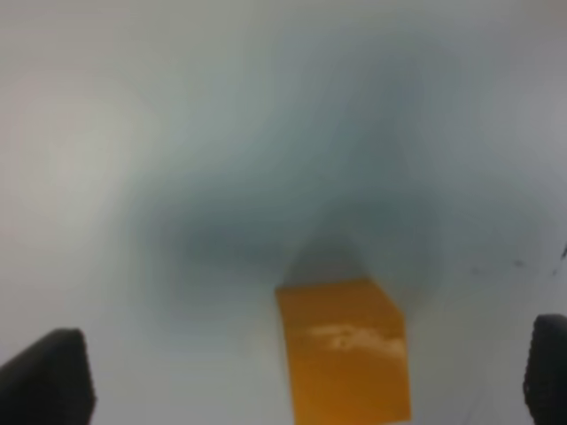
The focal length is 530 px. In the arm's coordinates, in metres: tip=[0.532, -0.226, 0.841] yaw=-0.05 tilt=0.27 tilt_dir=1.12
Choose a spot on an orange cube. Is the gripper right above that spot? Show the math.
Orange cube: pixel (345, 348)
Spot straight below the gripper: (268, 262)
Offset right in the picture: about 0.021 m
Offset up in the picture: about -0.020 m
Picture right, in the arm's axes = (cos(yaw), sin(yaw)) = (cos(-0.05), sin(-0.05)) = (0.999, -0.050)
Picture up, in the arm's axes = (-sin(yaw), cos(yaw)) = (0.050, 0.999)
Move = offset right * picture right + offset up * picture up = 0.021 * (0.999, -0.050) + (-0.020) * (0.050, 0.999) = (0.020, -0.021) m
Goal = tip + move = (0.532, -0.226) + (0.020, -0.021) = (0.552, -0.247) m
Length of the move = sqrt(0.020^2 + (-0.021)^2) = 0.029 m
Lined up (within 0.02 m)? 0.029 >= 0.02, so no
